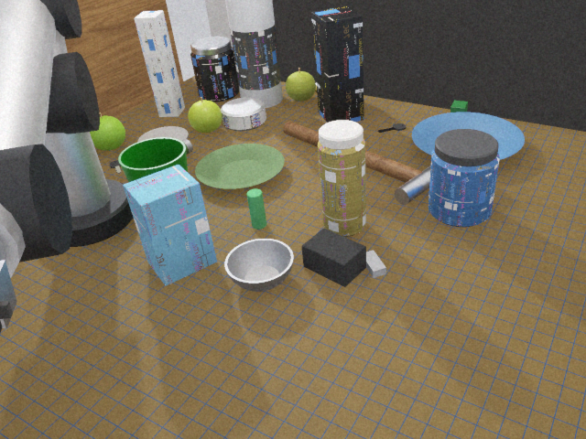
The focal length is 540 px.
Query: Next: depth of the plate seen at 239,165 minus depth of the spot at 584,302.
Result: 12in
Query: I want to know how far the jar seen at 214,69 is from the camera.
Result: 44in
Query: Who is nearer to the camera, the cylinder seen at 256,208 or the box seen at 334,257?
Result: The box
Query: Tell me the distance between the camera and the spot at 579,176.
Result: 32in
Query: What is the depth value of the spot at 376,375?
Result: 22in
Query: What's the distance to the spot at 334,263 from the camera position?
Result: 26in
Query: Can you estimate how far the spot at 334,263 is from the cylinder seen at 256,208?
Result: 6in
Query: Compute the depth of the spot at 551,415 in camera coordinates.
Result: 19in
